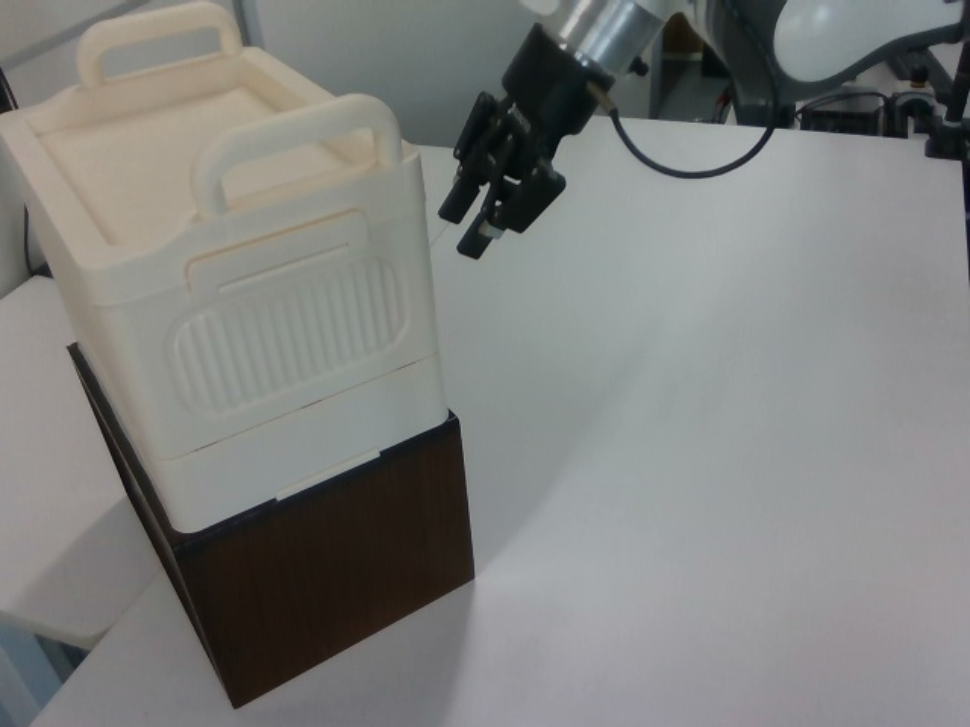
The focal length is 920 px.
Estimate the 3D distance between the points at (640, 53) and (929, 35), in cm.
19.3
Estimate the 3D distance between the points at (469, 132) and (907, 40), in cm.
33.8
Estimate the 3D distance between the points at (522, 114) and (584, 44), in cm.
8.3
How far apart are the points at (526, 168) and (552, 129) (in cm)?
4.0
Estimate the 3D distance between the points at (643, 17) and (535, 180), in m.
0.136
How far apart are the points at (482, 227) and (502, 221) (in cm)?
2.8
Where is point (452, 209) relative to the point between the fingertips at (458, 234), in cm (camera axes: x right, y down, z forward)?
-0.6, -2.3, 1.3
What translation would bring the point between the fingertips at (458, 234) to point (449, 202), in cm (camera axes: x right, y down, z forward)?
-0.8, -2.8, 0.7
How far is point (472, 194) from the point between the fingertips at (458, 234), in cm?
3.8
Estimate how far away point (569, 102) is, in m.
0.688
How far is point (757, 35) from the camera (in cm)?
59.3
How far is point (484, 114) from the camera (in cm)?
77.0
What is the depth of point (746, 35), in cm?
59.8
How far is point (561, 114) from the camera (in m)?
0.692
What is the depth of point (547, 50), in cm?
67.9
